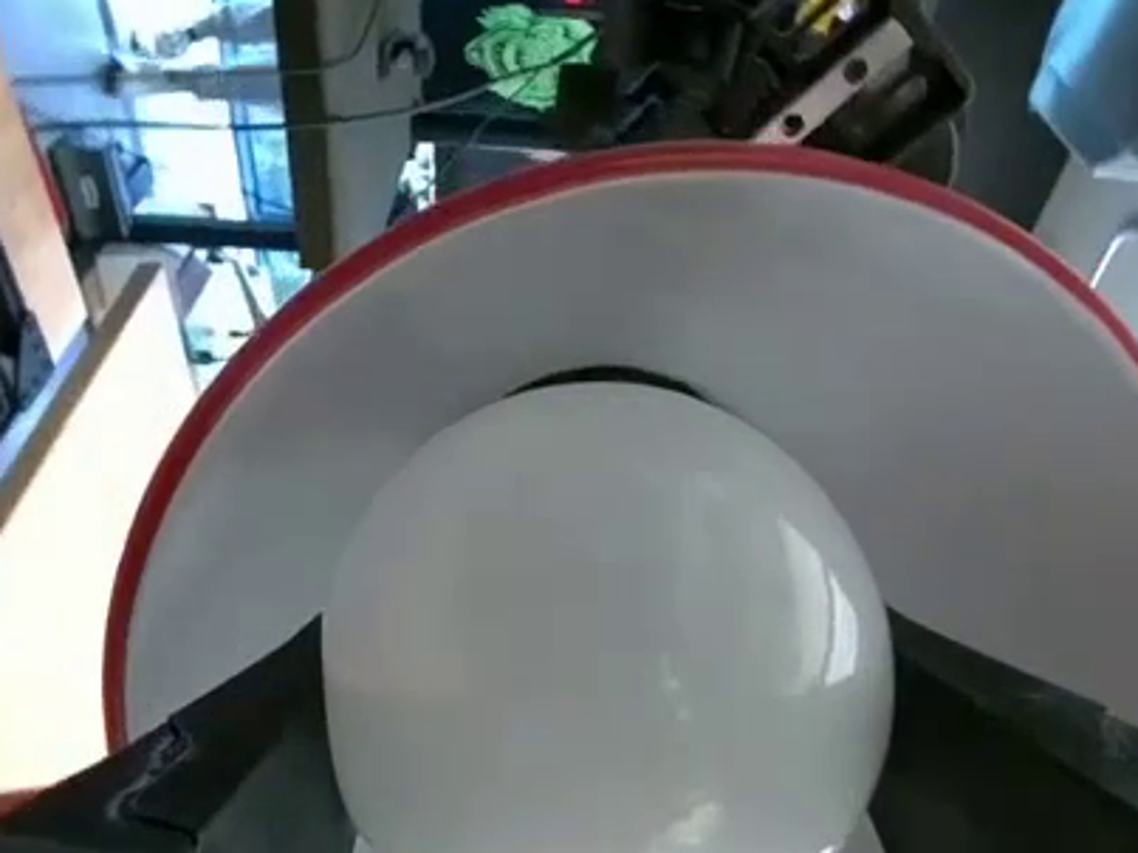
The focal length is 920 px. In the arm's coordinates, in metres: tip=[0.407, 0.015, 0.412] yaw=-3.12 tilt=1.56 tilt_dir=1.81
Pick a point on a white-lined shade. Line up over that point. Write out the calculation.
White-lined shade: pixel (1071, 442)
Where the gripper would land: (613, 641)
Offset right in the picture ~ 0.026 m
Offset up in the picture ~ -0.006 m, after correcting for the viewing angle (in raw pixels, the point is above the landing spot)
Picture right, in the arm's axes = (cos(yaw), sin(yaw)) = (cos(-3.12), sin(-3.12)) = (-1.000, -0.022)
Picture up, in the arm's axes = (-sin(yaw), cos(yaw)) = (0.022, -1.000)
Move = offset right * picture right + offset up * picture up = 0.026 * (-1.000, -0.022) + (-0.006) * (0.022, -1.000) = (-0.026, 0.005) m
New position = tip + move = (0.407, 0.015) + (-0.026, 0.005) = (0.381, 0.020) m
Length of the move = sqrt((-0.026)**2 + 0.005**2) = 0.026 m
Already lined up (within 0.02 m)? 0.026 >= 0.02, so no
